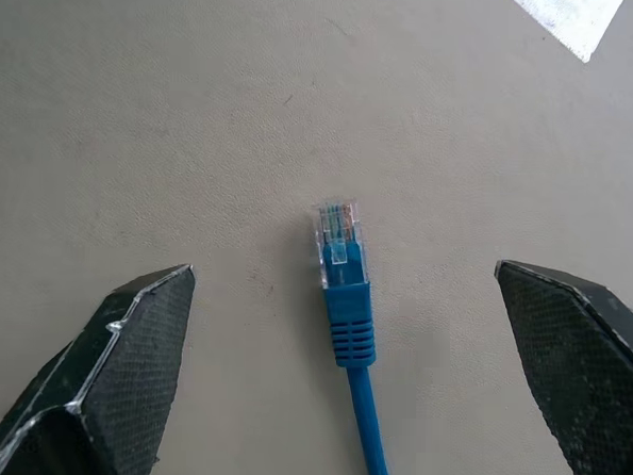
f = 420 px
- I'd like the distance from the camera to the spot at pixel column 105, row 135. Measure in centimeters. Round it.
= 10
- I'd like the distance from the camera to the spot at pixel column 310, row 432. Measure in centimeters. Round it.
= 11
- I'd like the distance from the camera to the spot at pixel column 556, row 25. Measure in centimeters. Round it.
= 16
- I'd like the distance from the camera to the spot at pixel column 231, row 234. Measure in centimeters. Round it.
= 11
- I'd like the distance from the camera to the spot at pixel column 271, row 313. Measure in centimeters. Round it.
= 11
- I'd like the distance from the camera to the spot at pixel column 494, row 176. Measure in centimeters. Round it.
= 14
- Distance between the spot at pixel column 310, row 432 and the spot at pixel column 105, row 135 please
Measure in centimeters. Round it.
= 9
- How much distance separates the camera from the spot at pixel column 340, row 206? Measure in centimeters. Round it.
= 11
